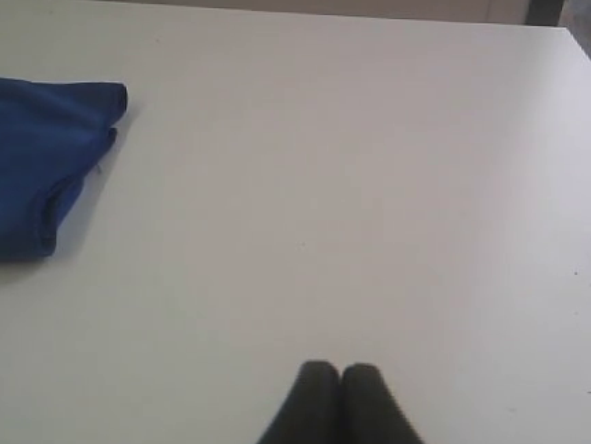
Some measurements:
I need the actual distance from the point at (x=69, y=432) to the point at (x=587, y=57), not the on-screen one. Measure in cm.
approx. 54.6 cm
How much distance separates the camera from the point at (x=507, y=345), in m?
approx. 0.327 m
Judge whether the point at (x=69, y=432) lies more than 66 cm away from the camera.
no
